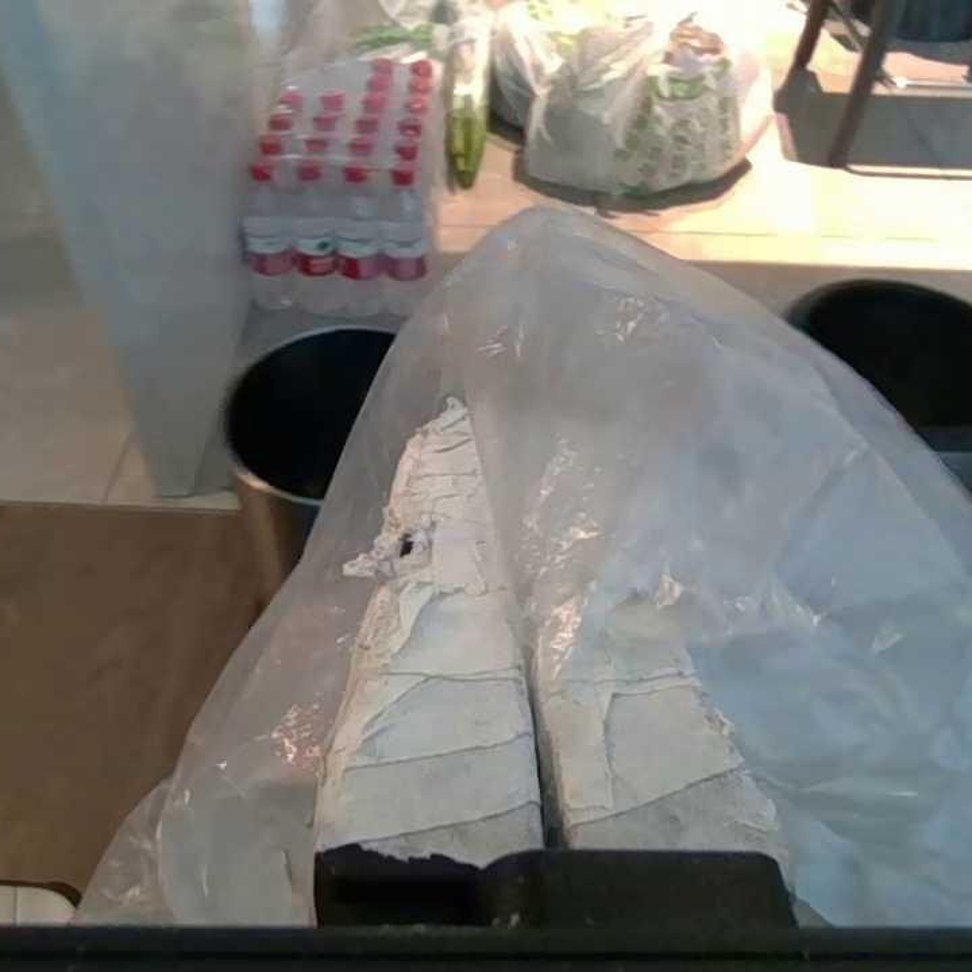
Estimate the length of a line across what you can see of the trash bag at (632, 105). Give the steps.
Real span ≈ 38.3 cm
Edges: (527, 127), (768, 77)
Apparent span = √((768 - 527)² + (127 - 77)²) = 246 px
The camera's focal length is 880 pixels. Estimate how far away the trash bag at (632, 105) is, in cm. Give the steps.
Distance from the camera = focal length × real span / apparent span = 880 × 38.3 / 246 = 137.0 cm
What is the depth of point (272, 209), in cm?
113.8
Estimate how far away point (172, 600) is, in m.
0.918
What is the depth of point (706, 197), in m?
1.451
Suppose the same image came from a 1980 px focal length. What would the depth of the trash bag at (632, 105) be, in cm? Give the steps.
Distance from the camera = focal length × real span / apparent span = 1980 × 38.3 / 246 = 308.3 cm
